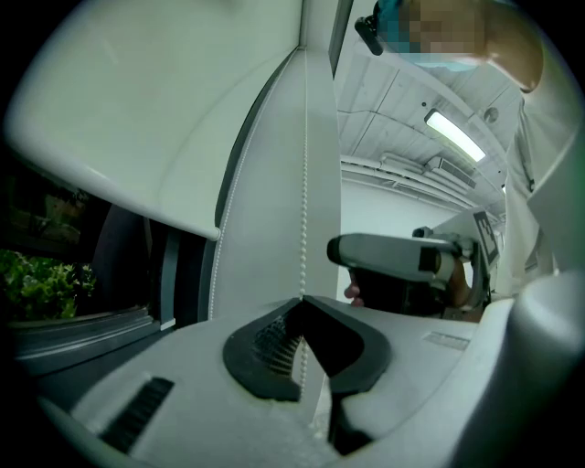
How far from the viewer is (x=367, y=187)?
6.228ft

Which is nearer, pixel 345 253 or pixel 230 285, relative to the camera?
pixel 345 253

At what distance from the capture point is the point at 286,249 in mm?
241

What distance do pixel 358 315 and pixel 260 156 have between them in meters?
0.322

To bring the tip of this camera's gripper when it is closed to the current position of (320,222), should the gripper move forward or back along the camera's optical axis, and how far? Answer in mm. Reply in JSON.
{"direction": "forward", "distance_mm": 142}

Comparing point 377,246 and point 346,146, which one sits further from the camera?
point 346,146

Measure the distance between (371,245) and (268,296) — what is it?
0.627 feet

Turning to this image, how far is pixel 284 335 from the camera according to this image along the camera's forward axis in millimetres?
81

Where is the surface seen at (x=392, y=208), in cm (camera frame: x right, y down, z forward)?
(151.2, -37.8, 185.9)

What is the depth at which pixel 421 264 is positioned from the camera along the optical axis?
0.251 ft

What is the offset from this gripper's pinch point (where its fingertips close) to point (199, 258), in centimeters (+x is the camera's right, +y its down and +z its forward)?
(-16.2, -1.3, 8.6)

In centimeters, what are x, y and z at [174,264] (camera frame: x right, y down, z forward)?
(-18.6, 4.8, 16.9)

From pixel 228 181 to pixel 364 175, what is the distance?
205.2cm

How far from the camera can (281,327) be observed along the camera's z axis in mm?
78

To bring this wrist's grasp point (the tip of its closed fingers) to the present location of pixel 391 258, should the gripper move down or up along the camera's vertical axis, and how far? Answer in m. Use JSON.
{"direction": "up", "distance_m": 0.035}

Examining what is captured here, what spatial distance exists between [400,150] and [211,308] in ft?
8.043

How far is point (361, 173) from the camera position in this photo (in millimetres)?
1610

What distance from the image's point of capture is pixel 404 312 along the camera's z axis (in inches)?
4.25

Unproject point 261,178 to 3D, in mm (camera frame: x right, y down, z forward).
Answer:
(-68, -112, 268)

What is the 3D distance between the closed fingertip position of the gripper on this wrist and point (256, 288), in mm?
145

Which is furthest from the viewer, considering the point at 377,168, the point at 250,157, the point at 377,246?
the point at 377,168

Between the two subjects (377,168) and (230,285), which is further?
(377,168)

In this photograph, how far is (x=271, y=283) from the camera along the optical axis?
227 millimetres

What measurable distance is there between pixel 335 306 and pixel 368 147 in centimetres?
220.1

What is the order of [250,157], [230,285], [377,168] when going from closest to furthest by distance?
[230,285] < [250,157] < [377,168]

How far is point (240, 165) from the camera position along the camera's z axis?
0.880ft

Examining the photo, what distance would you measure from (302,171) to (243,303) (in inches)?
11.07
